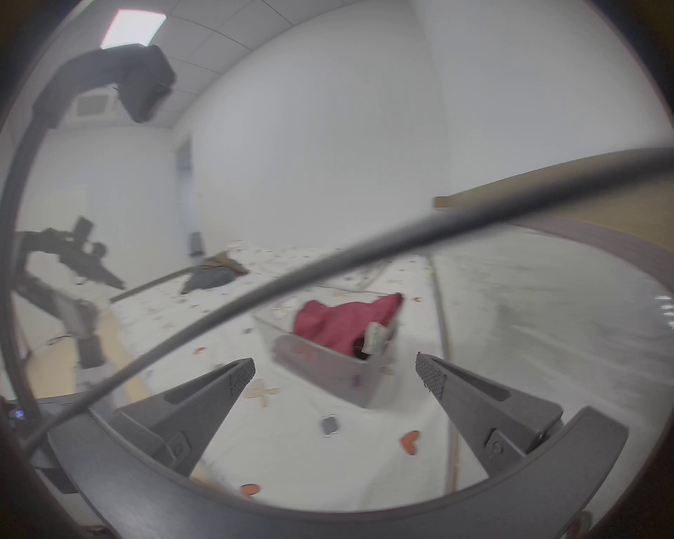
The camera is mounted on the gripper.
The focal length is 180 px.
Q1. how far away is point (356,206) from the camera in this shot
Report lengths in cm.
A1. Around 135.8 centimetres

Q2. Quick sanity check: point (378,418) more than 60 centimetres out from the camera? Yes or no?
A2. No

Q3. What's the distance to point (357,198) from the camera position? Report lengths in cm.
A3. Around 134.0 centimetres

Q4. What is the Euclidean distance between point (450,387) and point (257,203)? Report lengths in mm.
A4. Around 2051 millimetres

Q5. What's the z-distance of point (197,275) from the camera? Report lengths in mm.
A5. Around 1027 millimetres

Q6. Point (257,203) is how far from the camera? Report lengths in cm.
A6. Around 175.5 centimetres

